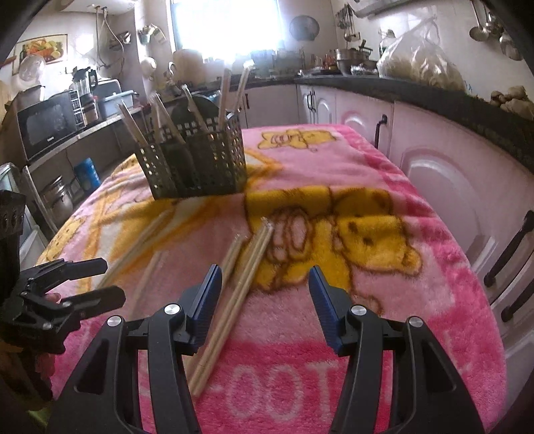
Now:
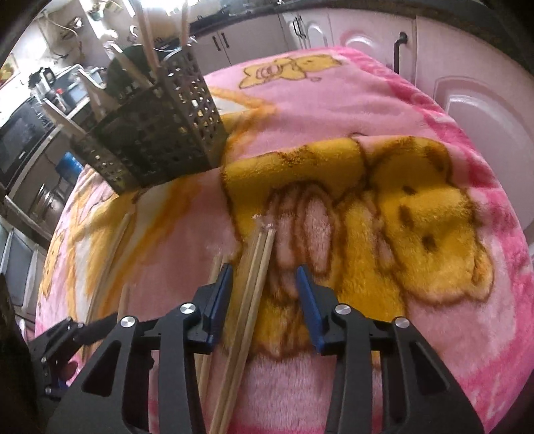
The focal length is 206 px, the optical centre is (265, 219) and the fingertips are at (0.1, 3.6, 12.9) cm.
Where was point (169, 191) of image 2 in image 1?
[204, 202]
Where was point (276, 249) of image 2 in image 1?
[272, 237]
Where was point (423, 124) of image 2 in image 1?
[381, 181]
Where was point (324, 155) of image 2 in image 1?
[308, 193]
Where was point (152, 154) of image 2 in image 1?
[198, 175]
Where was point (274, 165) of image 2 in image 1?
[278, 195]
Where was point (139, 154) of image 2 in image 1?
[188, 172]
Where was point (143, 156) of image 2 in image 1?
[191, 175]
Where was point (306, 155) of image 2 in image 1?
[297, 192]
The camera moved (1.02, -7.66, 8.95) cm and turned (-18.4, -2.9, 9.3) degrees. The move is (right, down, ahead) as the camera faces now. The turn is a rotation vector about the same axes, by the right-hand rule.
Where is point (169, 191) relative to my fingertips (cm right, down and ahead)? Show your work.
In image 1: (204, 202)
Lens distortion: small
With the camera's turn undone = (204, 202) rotated by (18.4, 2.9, -9.3) degrees = (204, 142)
Parallax in y = 142 - 191 = -49 px
Pixels from centre = 142 - 219 = -77 px
Depth = (focal length * move down - pixels from centre * move ahead) / parallax = (206 * (-7.66) - (-77) * 8.95) / (-49) = (-1577.96 - (-689.15)) / (-49) = -888.81 / (-49) = 18.1 cm
Right of the camera: about -9.2 cm
Down from the camera: about -2.7 cm
From the fingertips = (right, down, depth) - fingertips = (-9.2, -2.7, 18.1) - (0.1, 3.6, 12.9) = (-9.3, -6.3, 5.2) cm
Between the fingers? no
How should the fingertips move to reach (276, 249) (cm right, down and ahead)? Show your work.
In image 1: (272, 237)
Lens distortion: small
With the camera's turn undone = (272, 237) rotated by (18.4, 2.9, -9.3) degrees = (280, 168)
Parallax in y = 168 - 249 = -81 px
Pixels from centre = 168 - 219 = -51 px
Depth = (focal length * move down - pixels from centre * move ahead) / parallax = (206 * (-7.66) - (-51) * 8.95) / (-81) = (-1577.96 - (-456.45)) / (-81) = -1121.51 / (-81) = 13.8 cm
Right of the camera = (x - centre x) * depth / focal length = (276 - 265) * 13.8 / 206 = 0.7 cm
Down from the camera = (y - centre y) * depth / focal length = (249 - 219) * 13.8 / 206 = 2.0 cm
From the fingertips = (right, down, depth) - fingertips = (0.7, 2.0, 13.8) - (0.1, 3.6, 12.9) = (0.6, -1.6, 0.9) cm
Between the fingers? maybe
